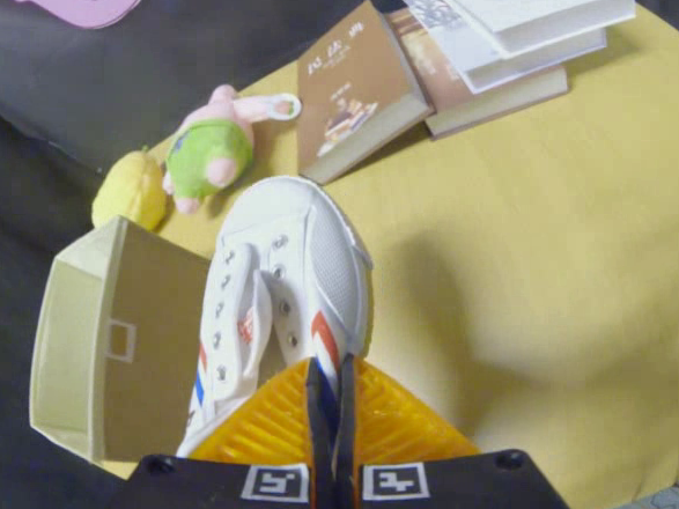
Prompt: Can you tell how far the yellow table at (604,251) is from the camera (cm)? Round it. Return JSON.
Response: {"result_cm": 26}

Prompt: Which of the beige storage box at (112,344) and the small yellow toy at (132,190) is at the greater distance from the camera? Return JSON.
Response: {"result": "small yellow toy"}

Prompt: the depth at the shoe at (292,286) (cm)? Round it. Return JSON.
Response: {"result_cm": 16}

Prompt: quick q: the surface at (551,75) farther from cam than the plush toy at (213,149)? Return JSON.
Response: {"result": false}

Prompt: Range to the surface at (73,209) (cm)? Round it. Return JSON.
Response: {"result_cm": 89}

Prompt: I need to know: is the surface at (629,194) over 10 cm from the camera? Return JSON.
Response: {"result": true}

